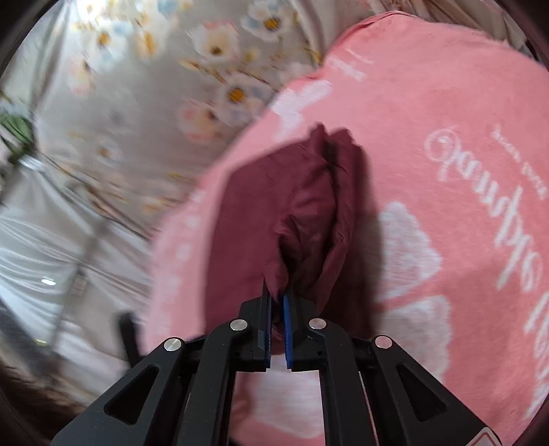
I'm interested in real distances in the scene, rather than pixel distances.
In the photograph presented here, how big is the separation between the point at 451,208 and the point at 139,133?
3.130 feet

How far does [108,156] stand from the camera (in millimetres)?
711

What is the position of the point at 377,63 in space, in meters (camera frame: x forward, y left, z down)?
(0.337, -0.234, -0.377)

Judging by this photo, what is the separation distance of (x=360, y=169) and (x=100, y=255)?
45.20 inches

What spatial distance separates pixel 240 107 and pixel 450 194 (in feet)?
2.458

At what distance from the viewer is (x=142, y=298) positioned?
885mm

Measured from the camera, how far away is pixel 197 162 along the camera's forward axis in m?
0.867

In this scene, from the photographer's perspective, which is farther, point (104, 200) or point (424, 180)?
point (104, 200)

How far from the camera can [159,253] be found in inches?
37.37

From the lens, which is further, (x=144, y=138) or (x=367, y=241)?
(x=144, y=138)

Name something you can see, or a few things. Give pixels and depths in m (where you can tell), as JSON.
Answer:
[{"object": "pink blanket", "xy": [446, 103]}, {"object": "pale floral sheet", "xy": [154, 86], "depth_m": 0.534}, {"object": "maroon jacket", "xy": [309, 213]}]

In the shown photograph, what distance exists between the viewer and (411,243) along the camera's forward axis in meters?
0.157

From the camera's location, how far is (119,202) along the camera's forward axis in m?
0.933

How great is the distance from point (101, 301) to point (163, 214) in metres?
0.594

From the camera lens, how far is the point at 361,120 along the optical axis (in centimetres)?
29.5

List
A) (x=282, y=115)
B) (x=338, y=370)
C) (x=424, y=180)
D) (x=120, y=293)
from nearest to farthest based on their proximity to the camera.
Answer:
1. (x=338, y=370)
2. (x=424, y=180)
3. (x=282, y=115)
4. (x=120, y=293)

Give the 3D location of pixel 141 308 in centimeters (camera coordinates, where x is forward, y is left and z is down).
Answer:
(85.2, 66.4, 39.7)

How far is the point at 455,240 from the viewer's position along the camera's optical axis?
0.123m
